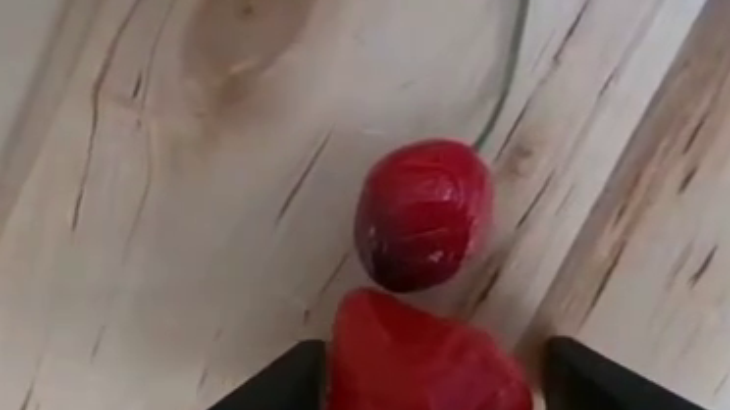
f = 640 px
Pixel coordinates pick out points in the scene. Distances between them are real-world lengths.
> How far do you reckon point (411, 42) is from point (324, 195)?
2.9 centimeters or so.
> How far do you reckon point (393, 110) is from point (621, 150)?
3.9 centimeters or so.
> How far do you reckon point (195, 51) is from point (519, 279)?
6.7 centimeters or so.
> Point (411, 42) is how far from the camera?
Roughly 10.8 centimeters from the viewpoint.
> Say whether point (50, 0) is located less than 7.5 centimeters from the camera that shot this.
No
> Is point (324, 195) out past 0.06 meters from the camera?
Yes
